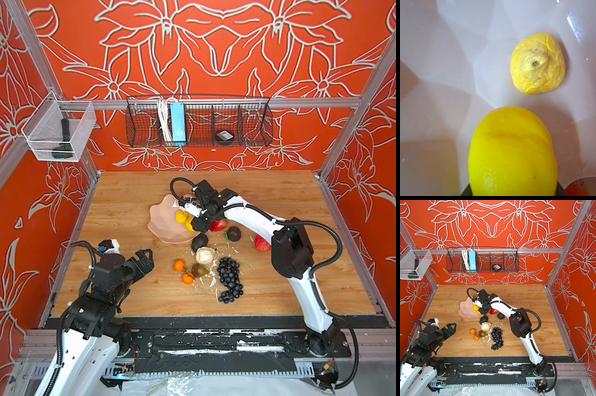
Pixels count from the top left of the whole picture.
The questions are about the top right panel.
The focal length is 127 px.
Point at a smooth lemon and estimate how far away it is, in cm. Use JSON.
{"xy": [513, 167], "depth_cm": 7.2}
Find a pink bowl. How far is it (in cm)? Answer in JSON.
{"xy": [424, 110], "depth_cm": 12.9}
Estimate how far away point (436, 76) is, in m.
0.137
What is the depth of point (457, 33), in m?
0.140
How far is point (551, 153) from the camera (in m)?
0.083
